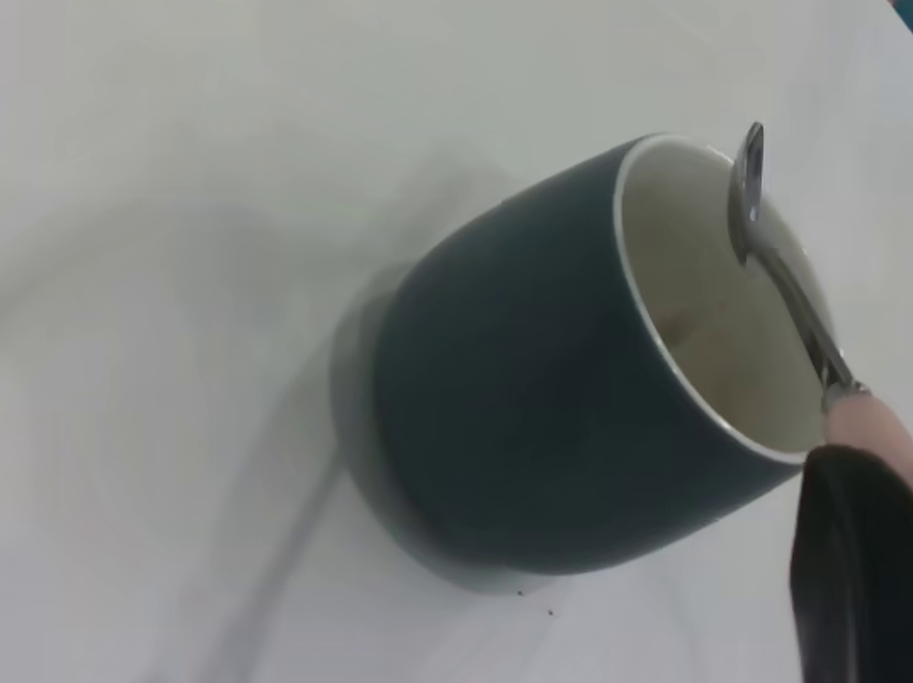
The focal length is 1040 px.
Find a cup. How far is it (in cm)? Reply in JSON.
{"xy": [594, 386], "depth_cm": 21.2}
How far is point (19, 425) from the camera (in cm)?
20.7
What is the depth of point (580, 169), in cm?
23.3
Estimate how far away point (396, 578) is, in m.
0.251
